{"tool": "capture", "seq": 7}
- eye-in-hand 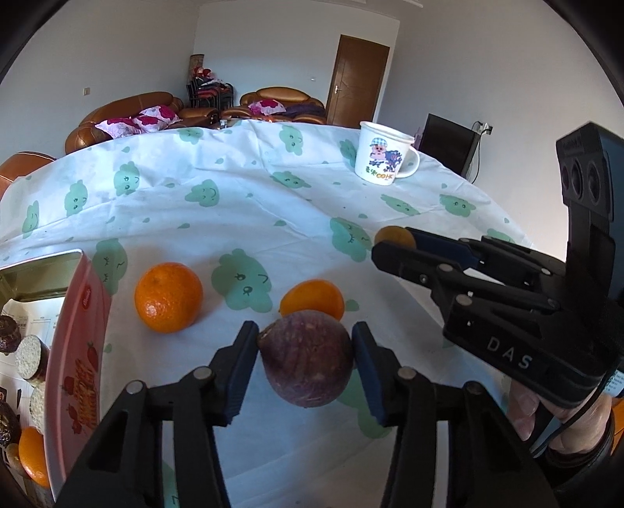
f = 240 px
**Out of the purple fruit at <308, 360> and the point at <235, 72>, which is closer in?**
The purple fruit at <308, 360>

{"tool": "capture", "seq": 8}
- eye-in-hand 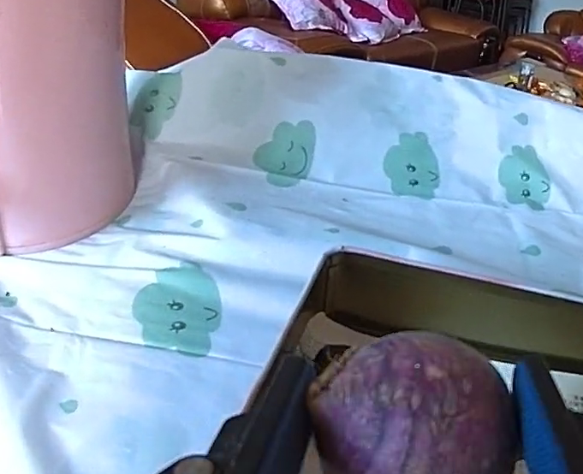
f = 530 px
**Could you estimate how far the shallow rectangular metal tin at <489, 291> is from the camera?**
Around 21.6 centimetres

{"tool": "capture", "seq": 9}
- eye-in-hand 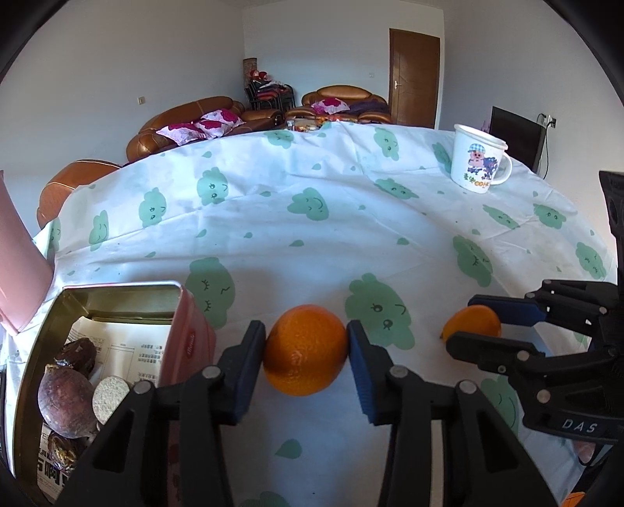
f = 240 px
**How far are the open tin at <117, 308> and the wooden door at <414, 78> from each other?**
Around 454.8 centimetres

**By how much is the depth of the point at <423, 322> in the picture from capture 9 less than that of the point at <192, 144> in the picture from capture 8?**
24.3 centimetres

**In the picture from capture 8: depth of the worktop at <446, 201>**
Around 36.7 centimetres

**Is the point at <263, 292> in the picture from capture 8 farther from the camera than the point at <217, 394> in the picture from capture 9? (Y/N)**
Y

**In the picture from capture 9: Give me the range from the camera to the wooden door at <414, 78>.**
Around 272.5 centimetres

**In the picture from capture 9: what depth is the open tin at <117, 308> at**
Around 14.4 centimetres

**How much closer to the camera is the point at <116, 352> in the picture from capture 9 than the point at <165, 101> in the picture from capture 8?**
26.4 centimetres

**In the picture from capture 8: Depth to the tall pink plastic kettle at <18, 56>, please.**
Around 24.0 centimetres

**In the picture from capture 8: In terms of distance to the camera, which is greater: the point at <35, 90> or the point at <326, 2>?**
The point at <326, 2>

